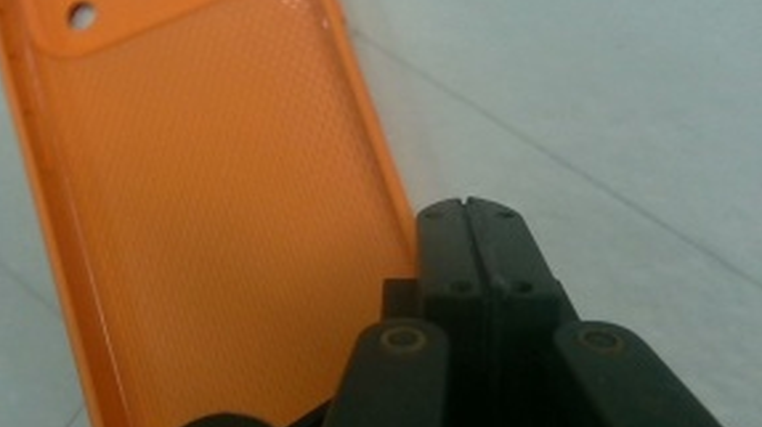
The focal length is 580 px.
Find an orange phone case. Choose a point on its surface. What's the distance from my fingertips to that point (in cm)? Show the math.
Where the fingertips would meet: pixel (456, 253), depth ≈ 11.2 cm
Orange phone case: pixel (221, 205), depth ≈ 12.0 cm
Forward = object depth - fingertip depth = 12.0 - 11.2 = 0.8 cm
Right of the fingertips ≈ -4.8 cm
Down from the fingertips ≈ -0.9 cm
Distance = √(forward² + right² + down²) = √(0.8² + (-4.8)² + (-0.9)²) = 4.9 cm
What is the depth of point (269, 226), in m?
0.12
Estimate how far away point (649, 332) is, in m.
0.12
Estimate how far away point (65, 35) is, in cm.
14.1
